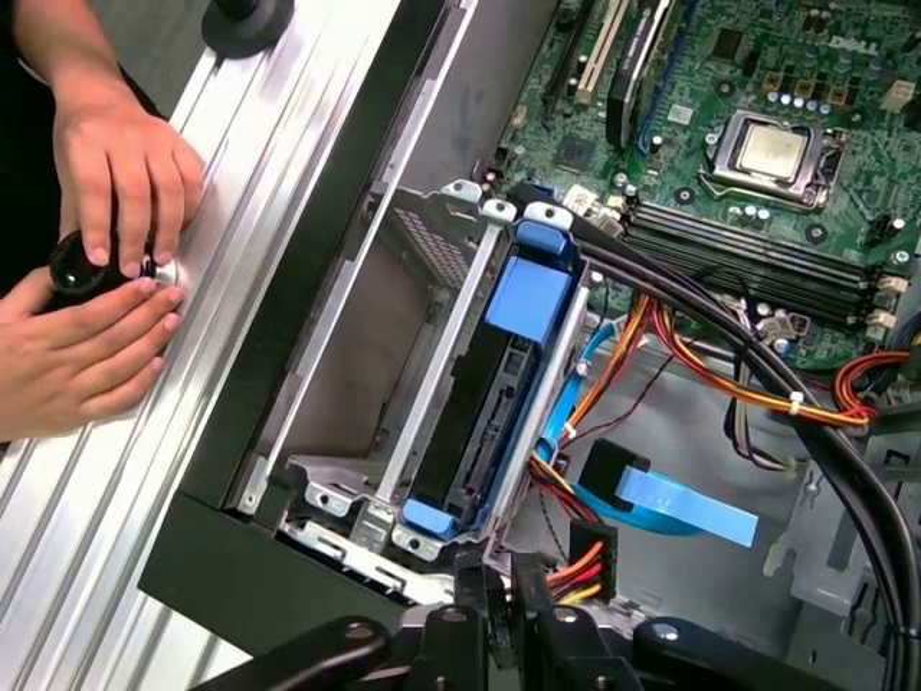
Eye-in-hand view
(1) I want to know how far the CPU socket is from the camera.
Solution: ~331mm
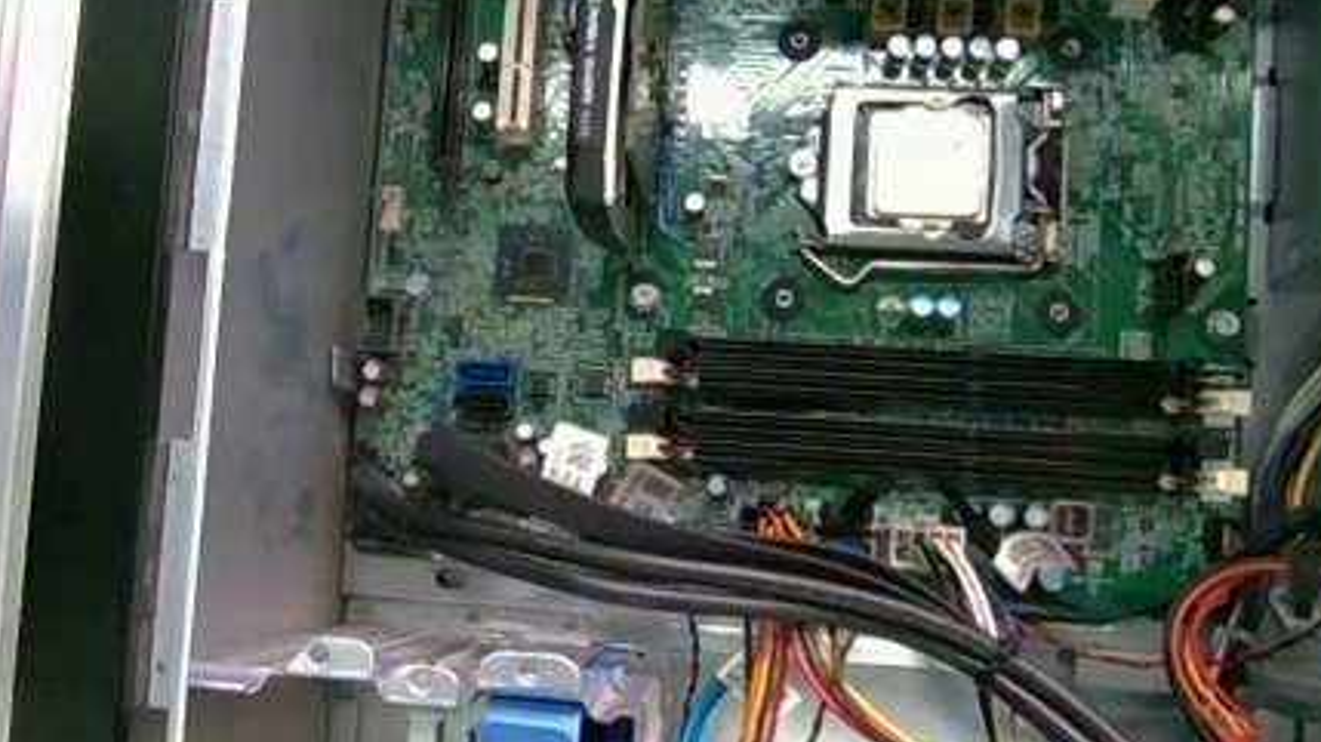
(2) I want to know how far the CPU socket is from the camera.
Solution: ~337mm
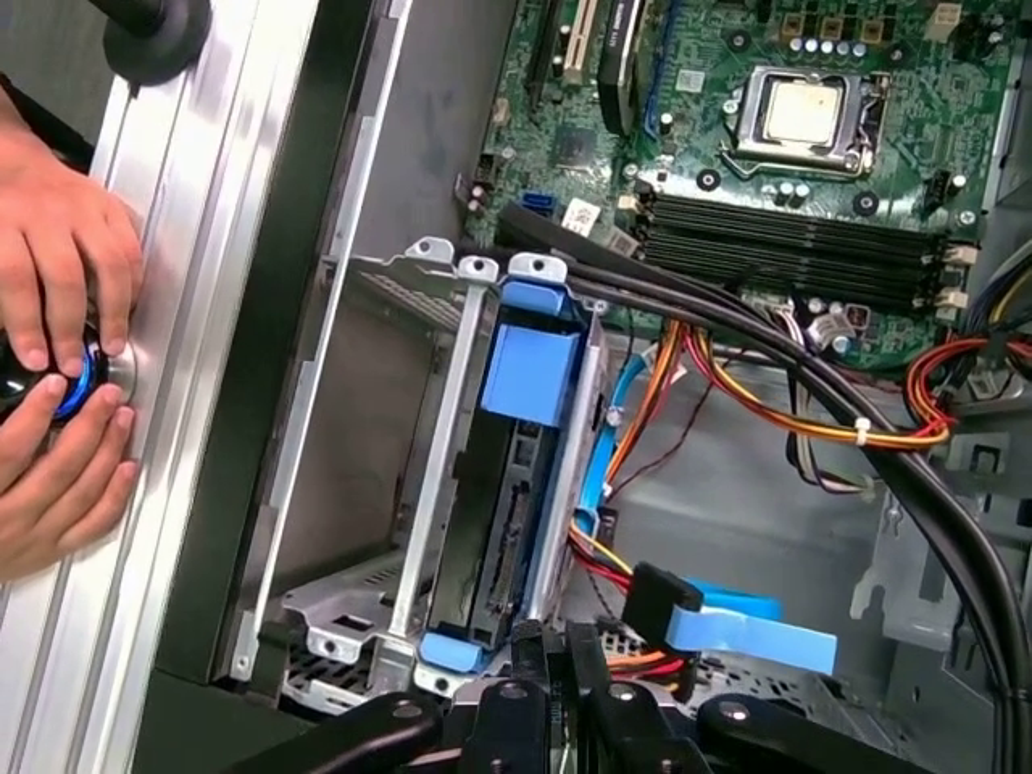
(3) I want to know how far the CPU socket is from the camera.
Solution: ~311mm
